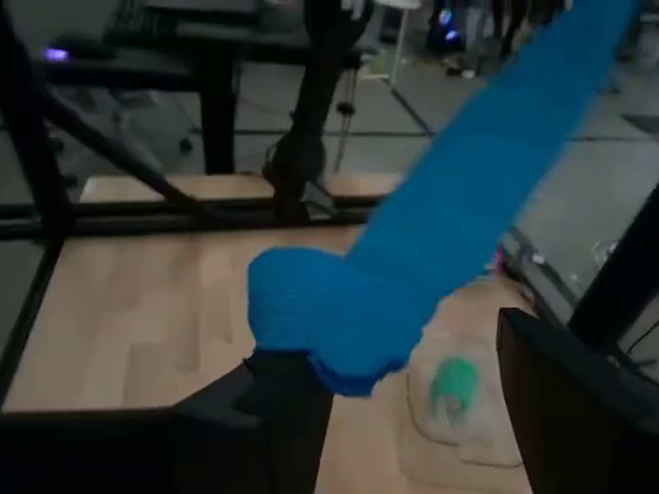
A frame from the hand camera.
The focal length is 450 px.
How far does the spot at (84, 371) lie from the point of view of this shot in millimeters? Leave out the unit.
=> 560
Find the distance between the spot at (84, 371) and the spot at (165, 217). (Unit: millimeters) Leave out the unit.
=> 302
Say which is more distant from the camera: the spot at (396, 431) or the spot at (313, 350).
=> spot at (396, 431)
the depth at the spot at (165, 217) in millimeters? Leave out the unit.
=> 786
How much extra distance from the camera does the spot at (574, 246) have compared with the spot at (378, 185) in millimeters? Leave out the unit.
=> 1257
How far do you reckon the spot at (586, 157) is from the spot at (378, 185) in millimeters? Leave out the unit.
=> 2889
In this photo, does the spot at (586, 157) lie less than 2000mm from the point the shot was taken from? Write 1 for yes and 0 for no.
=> 0
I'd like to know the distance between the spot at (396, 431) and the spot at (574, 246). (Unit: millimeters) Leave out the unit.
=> 2097
